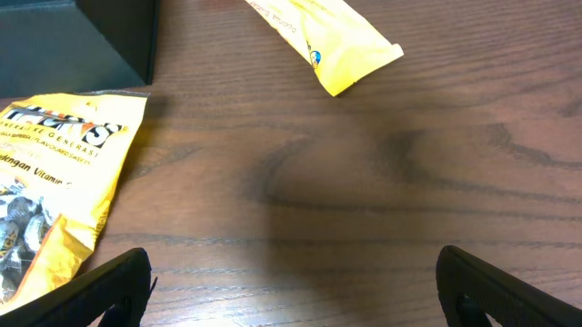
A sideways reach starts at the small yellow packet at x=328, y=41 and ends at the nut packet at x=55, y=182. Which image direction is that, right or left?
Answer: left
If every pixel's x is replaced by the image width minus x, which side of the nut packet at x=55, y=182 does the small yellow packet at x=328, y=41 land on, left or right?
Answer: left
